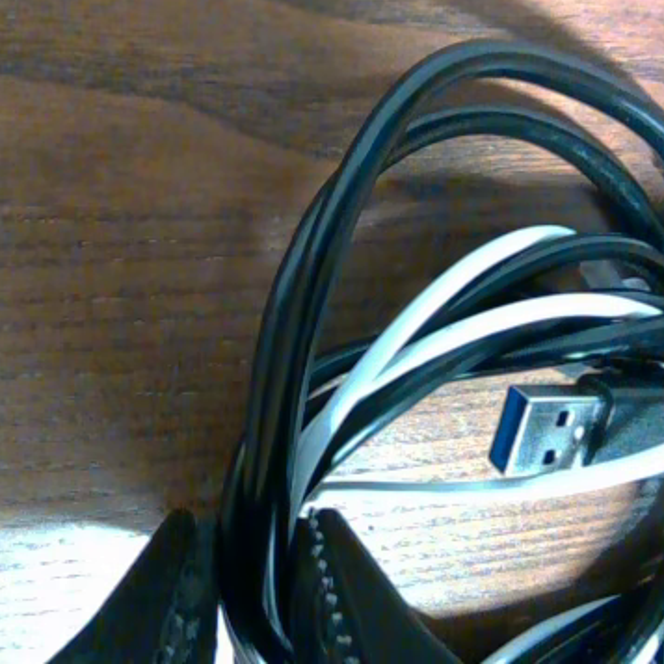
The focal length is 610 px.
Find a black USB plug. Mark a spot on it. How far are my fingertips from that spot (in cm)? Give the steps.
Where the fingertips would meet: pixel (251, 543), depth ≈ 9.5 cm
Black USB plug: pixel (584, 423), depth ≈ 8.4 cm
Forward = object depth − fingertip depth = 8.4 − 9.5 = -1.1 cm
Right of the fingertips ≈ 4.7 cm
Down from the fingertips ≈ -2.1 cm
Straight-line distance = √(forward² + right² + down²) = √((-1.1)² + 4.7² + (-2.1)²) = 5.3 cm
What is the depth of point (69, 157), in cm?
7.9
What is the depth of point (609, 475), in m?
0.084
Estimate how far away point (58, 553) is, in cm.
9.7
